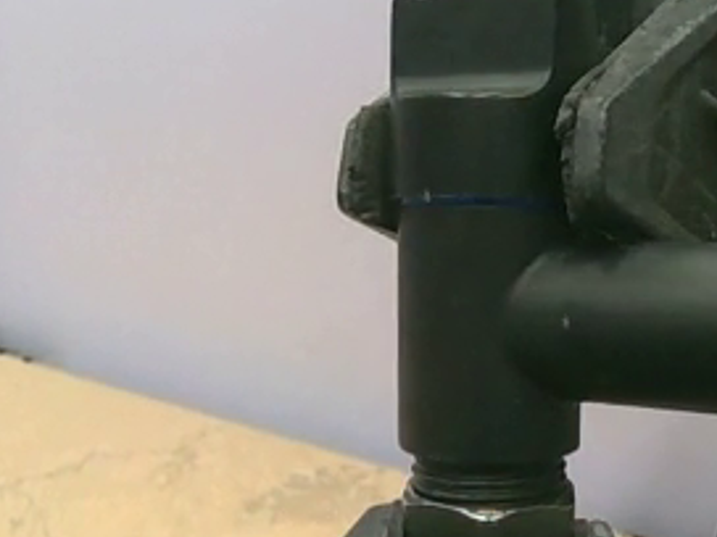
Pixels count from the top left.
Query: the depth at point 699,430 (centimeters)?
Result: 83.7 cm
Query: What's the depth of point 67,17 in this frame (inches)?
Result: 38.3 in
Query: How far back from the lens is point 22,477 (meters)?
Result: 0.826 m
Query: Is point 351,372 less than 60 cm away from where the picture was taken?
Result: no
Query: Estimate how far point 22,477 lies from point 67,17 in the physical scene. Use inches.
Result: 16.0 in
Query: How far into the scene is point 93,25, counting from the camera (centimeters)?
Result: 96.6 cm
